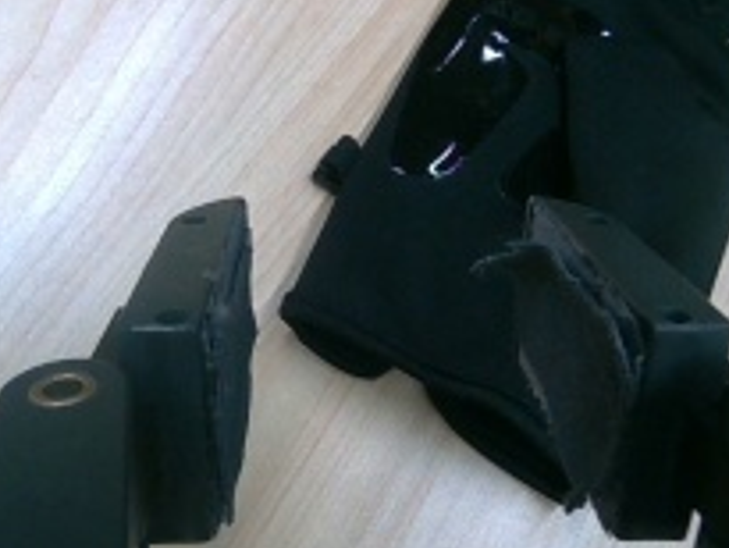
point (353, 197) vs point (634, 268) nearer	point (634, 268)
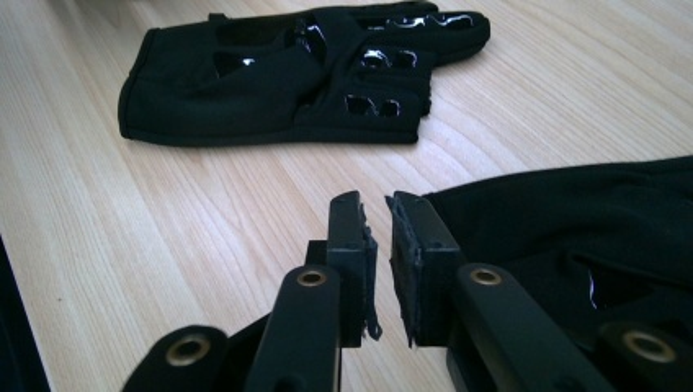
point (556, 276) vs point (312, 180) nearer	point (556, 276)
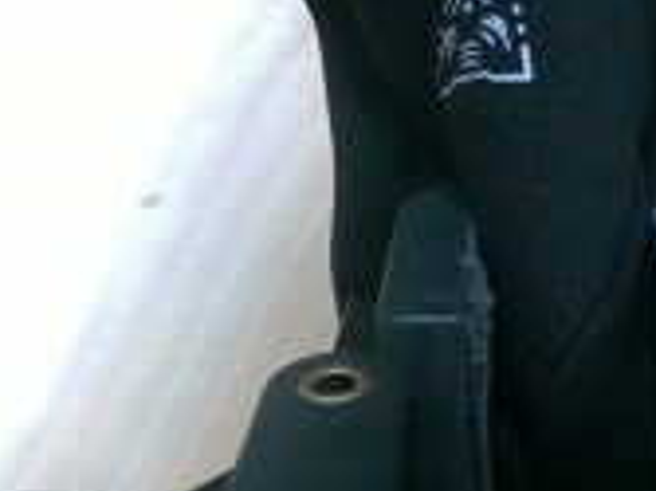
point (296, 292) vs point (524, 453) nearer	point (524, 453)
